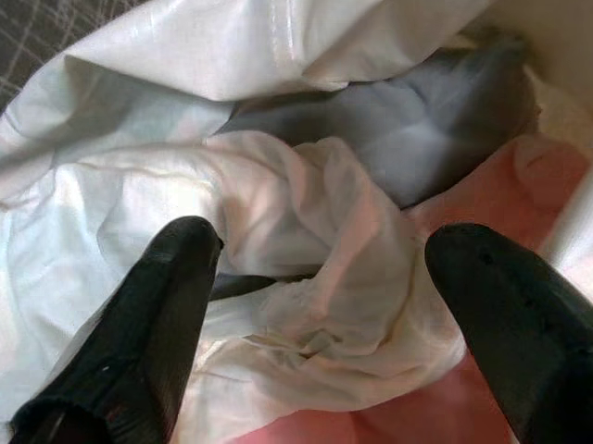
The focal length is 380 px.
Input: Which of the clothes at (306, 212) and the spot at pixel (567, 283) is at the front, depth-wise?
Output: The spot at pixel (567, 283)
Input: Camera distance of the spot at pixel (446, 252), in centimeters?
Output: 9.2 cm
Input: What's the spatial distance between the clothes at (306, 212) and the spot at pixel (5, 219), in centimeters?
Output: 16.5 cm
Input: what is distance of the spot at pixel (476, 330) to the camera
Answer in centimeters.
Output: 8.1 cm
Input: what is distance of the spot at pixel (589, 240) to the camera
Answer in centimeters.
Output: 9.0 cm
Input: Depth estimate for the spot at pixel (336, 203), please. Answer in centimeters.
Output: 13.4 cm
